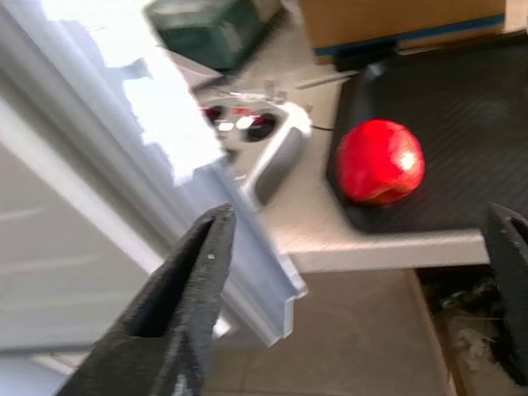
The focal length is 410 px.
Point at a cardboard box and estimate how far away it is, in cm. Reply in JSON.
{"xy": [348, 24], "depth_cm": 56.1}
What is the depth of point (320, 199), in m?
0.44
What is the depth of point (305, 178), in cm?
46.9
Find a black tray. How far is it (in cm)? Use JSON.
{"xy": [522, 153], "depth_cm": 40.6}
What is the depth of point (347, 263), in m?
0.40
